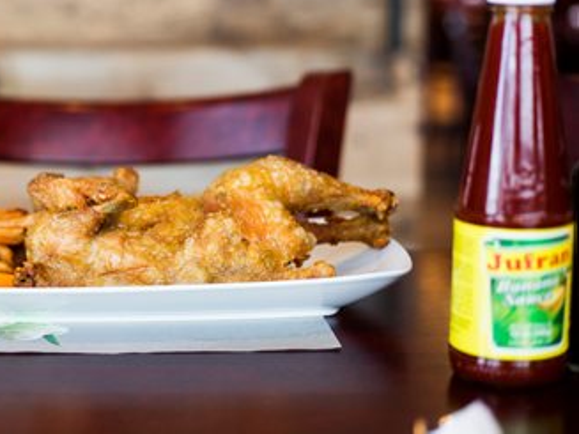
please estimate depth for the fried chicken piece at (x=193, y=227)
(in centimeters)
107.8 cm

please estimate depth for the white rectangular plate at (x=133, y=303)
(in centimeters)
106.4 cm

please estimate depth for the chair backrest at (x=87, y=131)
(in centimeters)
160.7 cm

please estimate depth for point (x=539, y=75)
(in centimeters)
98.2 cm

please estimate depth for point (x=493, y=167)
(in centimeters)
97.9 cm

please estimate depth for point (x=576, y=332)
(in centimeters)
99.8 cm

